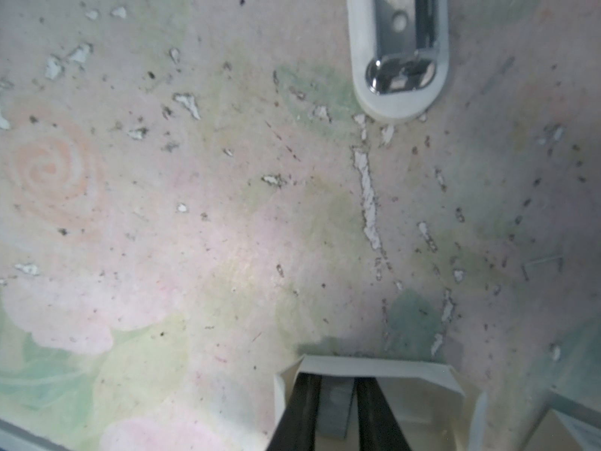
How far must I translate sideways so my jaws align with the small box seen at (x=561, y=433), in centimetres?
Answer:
right 7.8
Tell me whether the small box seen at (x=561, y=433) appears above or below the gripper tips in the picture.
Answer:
below
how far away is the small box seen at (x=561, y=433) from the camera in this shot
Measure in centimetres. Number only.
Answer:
8.5
